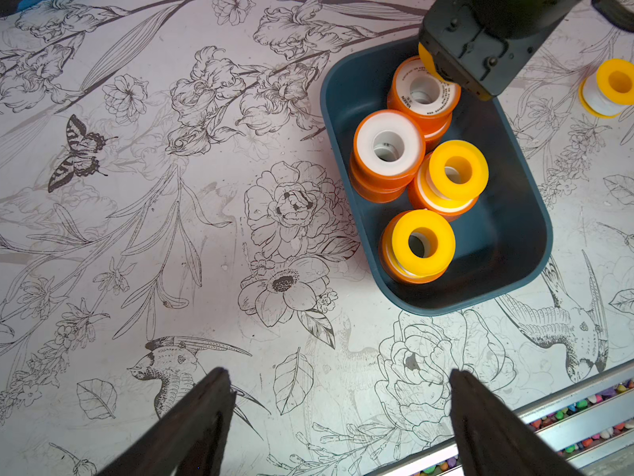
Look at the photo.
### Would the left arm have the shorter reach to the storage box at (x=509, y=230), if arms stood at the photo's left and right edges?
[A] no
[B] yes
[A] no

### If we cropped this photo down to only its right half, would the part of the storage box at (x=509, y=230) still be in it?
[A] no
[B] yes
[B] yes

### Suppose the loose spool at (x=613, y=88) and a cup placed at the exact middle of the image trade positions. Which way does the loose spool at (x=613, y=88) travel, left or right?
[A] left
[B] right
[A] left

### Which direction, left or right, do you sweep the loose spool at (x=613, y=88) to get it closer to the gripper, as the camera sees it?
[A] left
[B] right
[A] left

